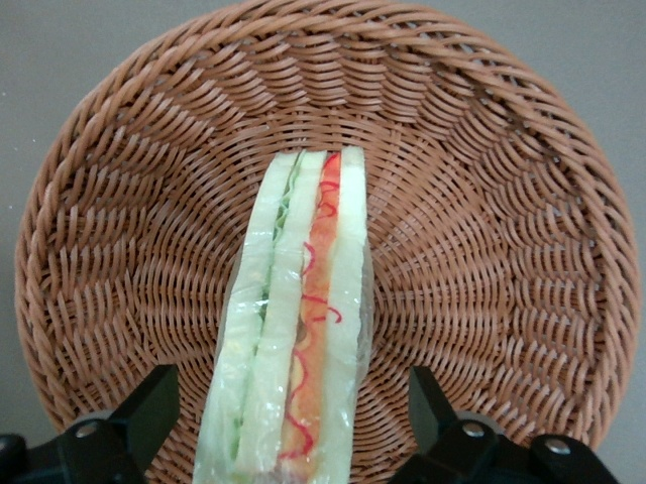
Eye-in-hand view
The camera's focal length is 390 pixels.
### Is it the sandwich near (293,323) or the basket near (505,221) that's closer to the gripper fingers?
The sandwich.

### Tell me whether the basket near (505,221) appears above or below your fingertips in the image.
Above.

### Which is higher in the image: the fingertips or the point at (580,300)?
The point at (580,300).

